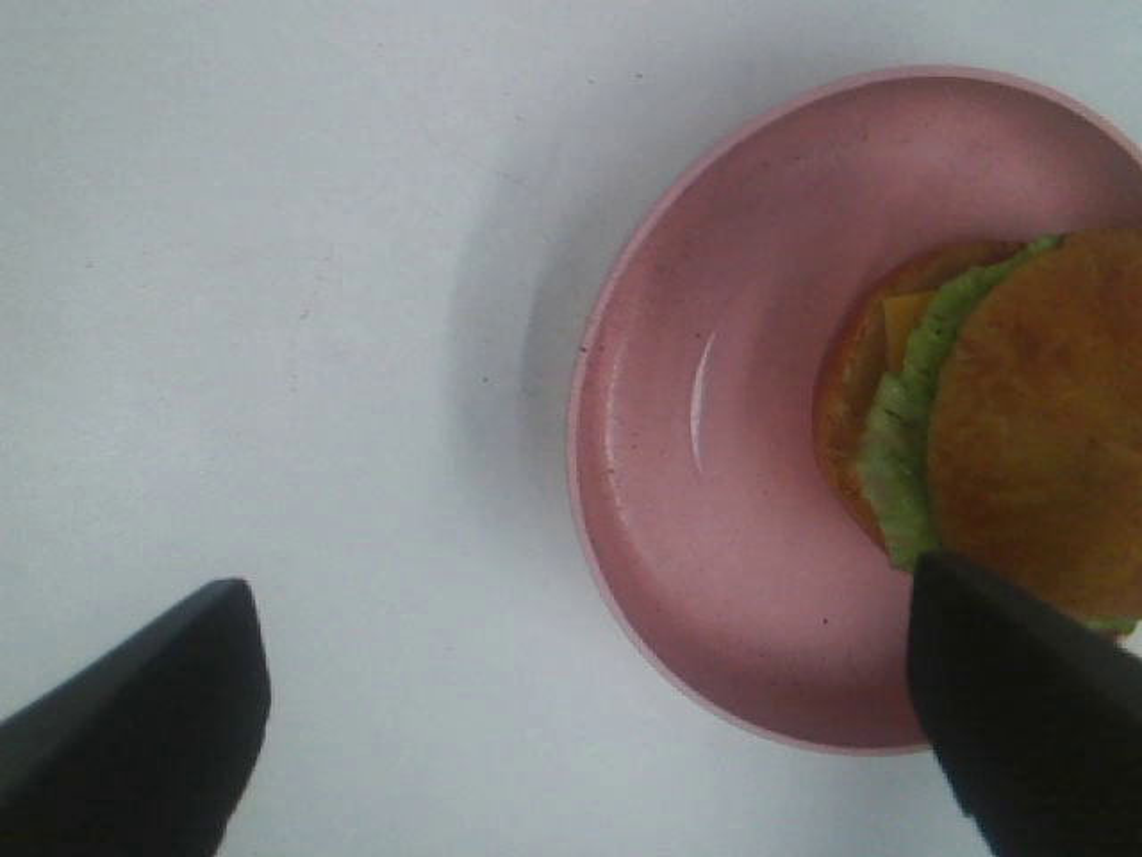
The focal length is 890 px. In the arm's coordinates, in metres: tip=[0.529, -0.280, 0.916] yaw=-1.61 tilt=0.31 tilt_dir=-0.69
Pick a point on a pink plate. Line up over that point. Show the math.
Pink plate: pixel (714, 502)
Spot straight below the gripper: (469, 449)
Error right in the image: about 0.072 m
Error up in the image: about -0.017 m
Image right, in the arm's axes = (cos(yaw), sin(yaw)) = (cos(-1.61), sin(-1.61)) = (-0.039, -0.999)
Image up, in the arm's axes = (-sin(yaw), cos(yaw)) = (0.999, -0.039)
Move = error right * image right + error up * image up = 0.072 * (-0.039, -0.999) + (-0.017) * (0.999, -0.039) = (-0.020, -0.071) m
New position = tip + move = (0.529, -0.280) + (-0.020, -0.071) = (0.509, -0.351) m
Length of the move = sqrt((-0.020)^2 + (-0.071)^2) = 0.074 m
Already lined up (within 0.02 m)? 0.074 >= 0.02, so no
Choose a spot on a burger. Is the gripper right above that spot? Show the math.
Burger: pixel (1017, 411)
Spot straight below the gripper: (469, 449)
Error right in the image: about 0.117 m
Error up in the image: about 0.019 m
Image right, in the arm's axes = (cos(yaw), sin(yaw)) = (cos(-1.61), sin(-1.61)) = (-0.039, -0.999)
Image up, in the arm's axes = (-sin(yaw), cos(yaw)) = (0.999, -0.039)
Move = error right * image right + error up * image up = 0.117 * (-0.039, -0.999) + 0.019 * (0.999, -0.039) = (0.014, -0.118) m
New position = tip + move = (0.529, -0.280) + (0.014, -0.118) = (0.543, -0.398) m
Length of the move = sqrt(0.014^2 + (-0.118)^2) = 0.119 m
Lined up (within 0.02 m)? 0.119 >= 0.02, so no
